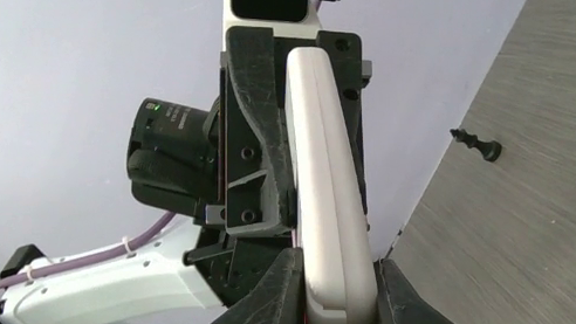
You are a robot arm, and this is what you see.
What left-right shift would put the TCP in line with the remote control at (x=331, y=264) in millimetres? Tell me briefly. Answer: 2 millimeters to the left, more or less.
